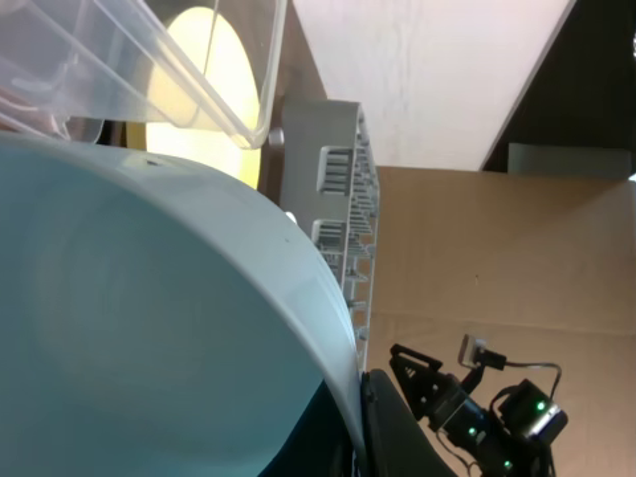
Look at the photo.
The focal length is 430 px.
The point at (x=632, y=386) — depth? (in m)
1.001
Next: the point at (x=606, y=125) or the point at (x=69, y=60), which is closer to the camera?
point at (x=69, y=60)
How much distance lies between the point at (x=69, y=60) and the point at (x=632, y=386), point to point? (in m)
1.287
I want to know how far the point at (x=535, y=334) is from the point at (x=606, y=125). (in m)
0.662
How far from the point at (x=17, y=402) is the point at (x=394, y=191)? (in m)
1.114
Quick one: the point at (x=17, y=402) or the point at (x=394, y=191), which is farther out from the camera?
point at (x=394, y=191)
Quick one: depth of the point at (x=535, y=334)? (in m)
1.062
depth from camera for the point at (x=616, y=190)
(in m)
1.074
